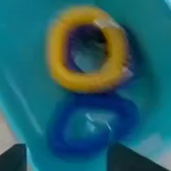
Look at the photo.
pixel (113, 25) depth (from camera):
21.9 centimetres
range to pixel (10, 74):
23.6 centimetres
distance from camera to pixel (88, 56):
23.3 centimetres
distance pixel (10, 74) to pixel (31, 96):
2.3 centimetres
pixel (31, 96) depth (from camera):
23.4 centimetres
